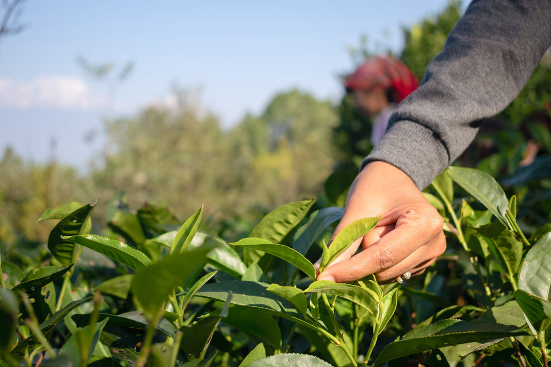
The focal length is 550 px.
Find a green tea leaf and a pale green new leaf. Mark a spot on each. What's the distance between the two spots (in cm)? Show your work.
Green tea leaf: at (248, 296), depth ≈ 50.0 cm
Pale green new leaf: at (114, 250), depth ≈ 48.0 cm
Difference across the image ≈ 12.5 cm
Depth difference = 50.0 - 48.0 = 2.0 cm
Distance = √(difference across the image² + depth difference²) = √(12.5² + 2.0²) = 12.7 cm
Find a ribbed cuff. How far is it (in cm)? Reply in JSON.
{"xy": [412, 152], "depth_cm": 64.4}
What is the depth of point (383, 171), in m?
0.623
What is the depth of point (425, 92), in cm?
68.5
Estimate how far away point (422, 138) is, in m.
0.662
